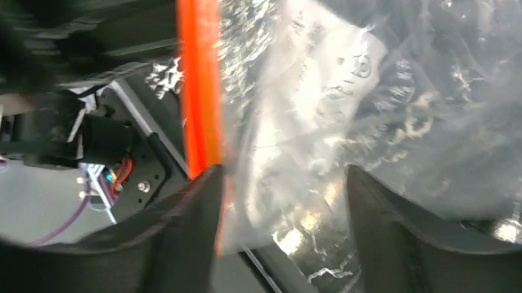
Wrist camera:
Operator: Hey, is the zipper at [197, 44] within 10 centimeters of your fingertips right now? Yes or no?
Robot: Yes
